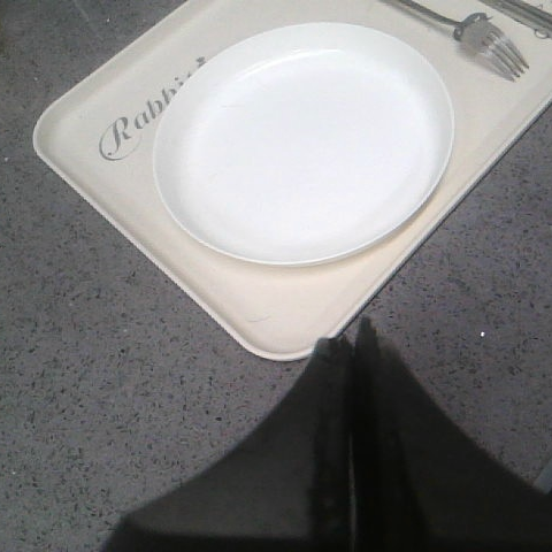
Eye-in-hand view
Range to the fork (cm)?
38.7 centimetres
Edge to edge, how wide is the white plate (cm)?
18.3 centimetres
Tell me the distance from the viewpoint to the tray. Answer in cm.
39.0 centimetres
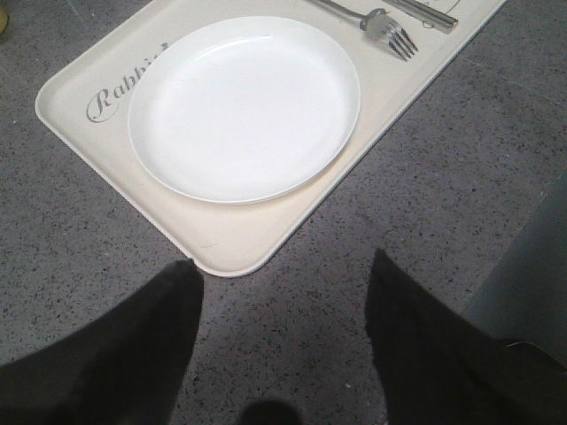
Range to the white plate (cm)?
35.9 centimetres
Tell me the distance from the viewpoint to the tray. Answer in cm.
30.9 centimetres
